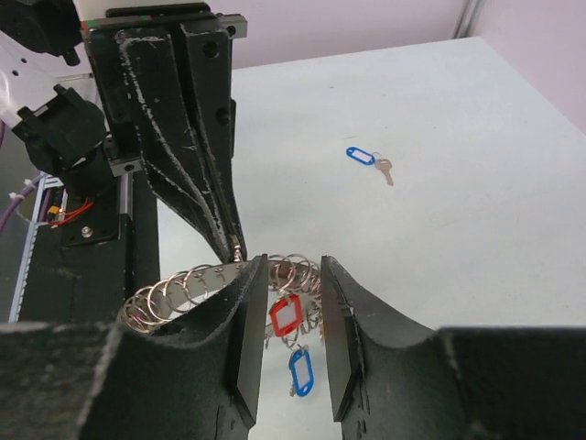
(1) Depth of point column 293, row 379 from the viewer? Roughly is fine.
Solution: 361 millimeters
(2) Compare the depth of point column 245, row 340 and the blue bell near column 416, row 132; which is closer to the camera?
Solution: no blue bell in view
